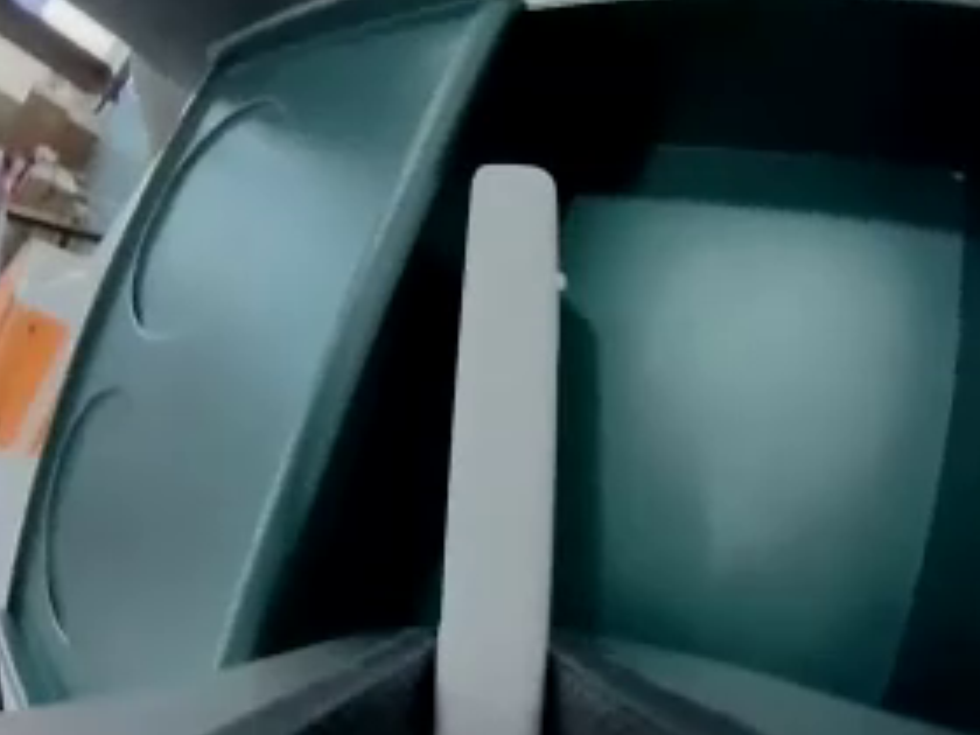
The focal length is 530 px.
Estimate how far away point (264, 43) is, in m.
0.15
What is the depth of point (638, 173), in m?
0.15
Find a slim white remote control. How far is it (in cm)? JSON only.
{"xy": [495, 498], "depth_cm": 9.7}
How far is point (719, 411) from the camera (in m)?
0.12
